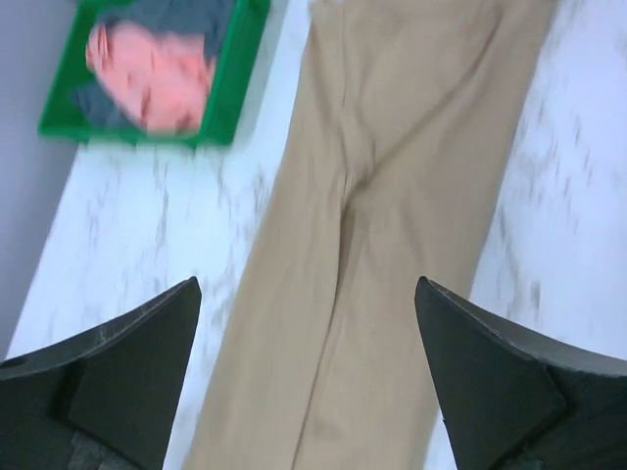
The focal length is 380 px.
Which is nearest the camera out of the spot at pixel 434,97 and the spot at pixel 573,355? spot at pixel 573,355
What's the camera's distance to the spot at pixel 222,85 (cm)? 43.5
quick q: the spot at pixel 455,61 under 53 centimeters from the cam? Yes.
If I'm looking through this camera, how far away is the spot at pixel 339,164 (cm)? 39.9
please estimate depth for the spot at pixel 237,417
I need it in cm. 39.3
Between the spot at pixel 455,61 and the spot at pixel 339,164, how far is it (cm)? 14.7
